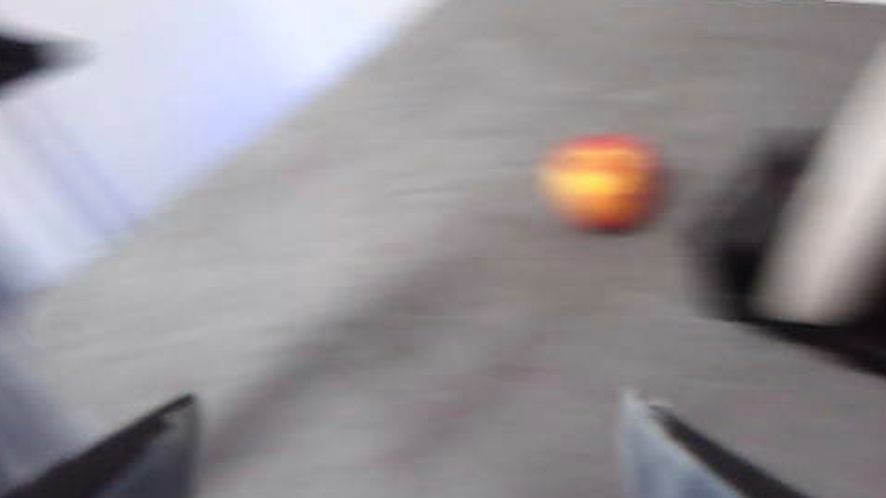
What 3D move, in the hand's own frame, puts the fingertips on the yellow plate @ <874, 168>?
20.3 cm right / 2.8 cm down / 25.1 cm forward.
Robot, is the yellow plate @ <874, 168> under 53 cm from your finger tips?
Yes.
